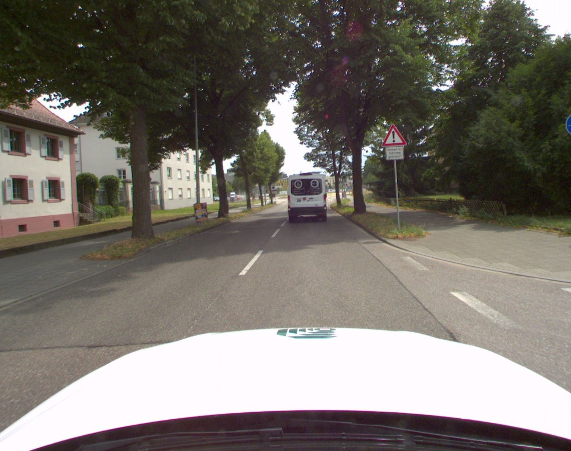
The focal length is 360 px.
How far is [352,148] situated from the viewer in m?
20.2

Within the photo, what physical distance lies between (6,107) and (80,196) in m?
17.4

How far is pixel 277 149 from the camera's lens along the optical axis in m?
53.3

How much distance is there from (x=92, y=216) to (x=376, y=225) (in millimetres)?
25764

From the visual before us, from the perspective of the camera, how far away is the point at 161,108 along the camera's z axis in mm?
12318

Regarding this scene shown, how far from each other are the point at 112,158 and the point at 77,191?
694 inches

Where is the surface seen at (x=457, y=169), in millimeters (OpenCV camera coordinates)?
(9496, -3068, 19282)

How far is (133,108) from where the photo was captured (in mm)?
10503

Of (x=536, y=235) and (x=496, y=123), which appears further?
(x=496, y=123)

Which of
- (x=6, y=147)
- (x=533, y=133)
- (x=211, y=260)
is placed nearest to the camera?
(x=211, y=260)

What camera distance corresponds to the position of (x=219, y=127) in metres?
21.8

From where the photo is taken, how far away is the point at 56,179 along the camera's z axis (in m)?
26.6

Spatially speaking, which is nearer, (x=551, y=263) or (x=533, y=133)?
(x=551, y=263)

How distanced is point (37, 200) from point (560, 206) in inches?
1144

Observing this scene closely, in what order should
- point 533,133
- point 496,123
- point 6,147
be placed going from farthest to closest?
point 6,147, point 533,133, point 496,123

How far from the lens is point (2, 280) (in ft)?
25.8

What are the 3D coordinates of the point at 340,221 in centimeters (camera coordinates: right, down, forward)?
(296, -27, 1920)

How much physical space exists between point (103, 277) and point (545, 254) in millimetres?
9132

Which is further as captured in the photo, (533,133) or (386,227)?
(533,133)

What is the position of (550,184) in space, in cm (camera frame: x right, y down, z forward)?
(904, -139, 1180)

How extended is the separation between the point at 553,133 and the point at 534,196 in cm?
267

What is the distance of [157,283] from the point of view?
6669 mm

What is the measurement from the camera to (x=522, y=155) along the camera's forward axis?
1124cm
